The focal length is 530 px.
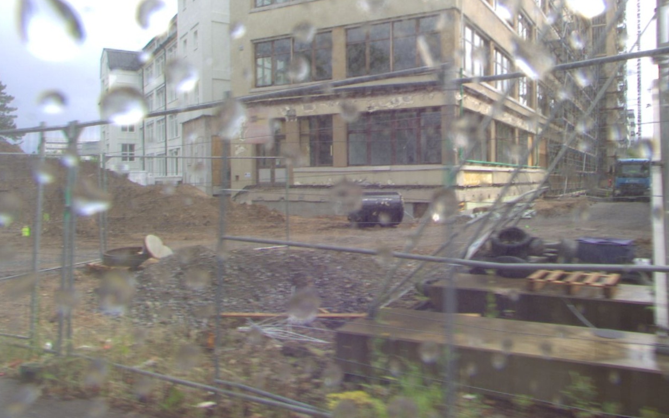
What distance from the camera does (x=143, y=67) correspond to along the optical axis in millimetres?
77351

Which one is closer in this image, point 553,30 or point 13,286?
point 553,30

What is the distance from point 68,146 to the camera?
4707 mm

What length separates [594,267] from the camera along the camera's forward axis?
6.71m

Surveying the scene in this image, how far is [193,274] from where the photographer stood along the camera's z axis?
763cm

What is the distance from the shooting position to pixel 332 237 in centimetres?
1557

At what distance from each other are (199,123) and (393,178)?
75.4 feet

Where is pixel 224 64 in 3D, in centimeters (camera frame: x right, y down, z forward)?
(-839, -1071, 4128)

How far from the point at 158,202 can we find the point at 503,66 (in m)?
21.8

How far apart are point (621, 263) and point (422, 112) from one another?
1851 centimetres

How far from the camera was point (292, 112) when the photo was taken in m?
28.0

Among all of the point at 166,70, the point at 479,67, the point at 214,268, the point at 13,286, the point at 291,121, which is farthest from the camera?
the point at 166,70

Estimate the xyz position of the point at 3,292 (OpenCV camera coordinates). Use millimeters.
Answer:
(-4601, 1108, 8006)

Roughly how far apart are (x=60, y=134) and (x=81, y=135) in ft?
0.68

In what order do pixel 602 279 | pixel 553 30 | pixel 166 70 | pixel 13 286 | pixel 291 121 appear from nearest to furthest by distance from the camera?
1. pixel 553 30
2. pixel 602 279
3. pixel 13 286
4. pixel 291 121
5. pixel 166 70

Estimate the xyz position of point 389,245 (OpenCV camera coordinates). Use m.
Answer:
(1.39, 0.87, 13.34)

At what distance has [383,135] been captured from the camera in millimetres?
30425

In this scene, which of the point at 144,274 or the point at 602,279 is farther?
the point at 144,274

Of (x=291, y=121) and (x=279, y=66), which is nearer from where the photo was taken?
(x=291, y=121)

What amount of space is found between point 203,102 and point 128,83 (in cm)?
4552

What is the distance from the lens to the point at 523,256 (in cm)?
619

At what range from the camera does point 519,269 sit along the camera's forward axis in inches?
234

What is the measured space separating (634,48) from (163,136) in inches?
2694
